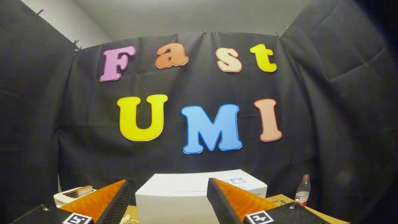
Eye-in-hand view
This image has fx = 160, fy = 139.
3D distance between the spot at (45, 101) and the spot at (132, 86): 60.8 cm
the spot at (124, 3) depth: 145.2 cm
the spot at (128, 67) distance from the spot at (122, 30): 156.7 cm
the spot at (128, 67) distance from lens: 99.1 cm
